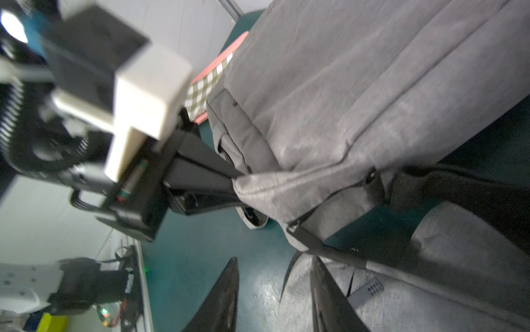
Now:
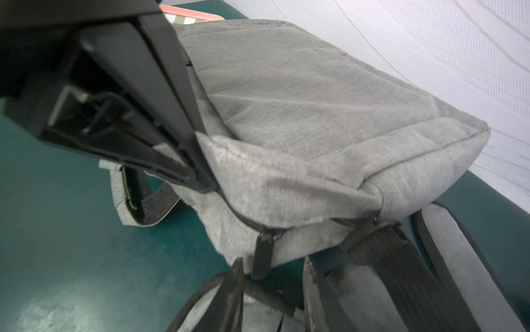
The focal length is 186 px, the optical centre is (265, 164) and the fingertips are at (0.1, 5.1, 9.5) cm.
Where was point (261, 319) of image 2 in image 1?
[337, 273]
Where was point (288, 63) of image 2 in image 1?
[299, 36]
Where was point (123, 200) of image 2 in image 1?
[243, 214]
